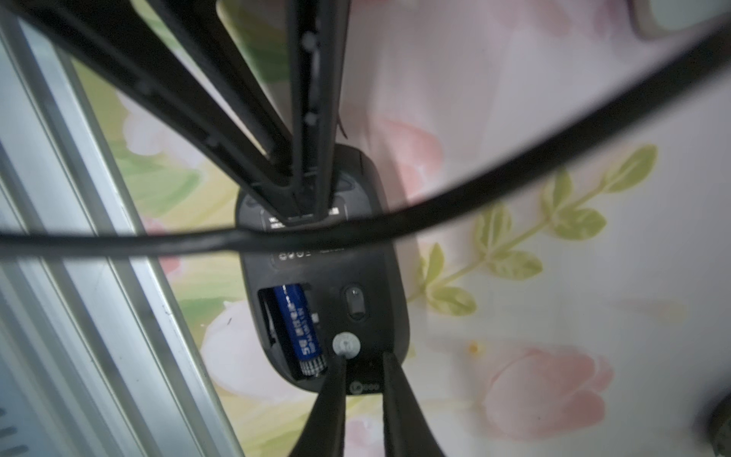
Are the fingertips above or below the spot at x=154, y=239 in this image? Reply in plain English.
In the image, the fingertips are below the spot at x=154, y=239.

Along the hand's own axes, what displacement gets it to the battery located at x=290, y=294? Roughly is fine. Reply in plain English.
27 mm left, 24 mm up and 11 mm forward in the gripper frame.

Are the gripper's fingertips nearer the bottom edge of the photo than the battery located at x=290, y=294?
Yes.

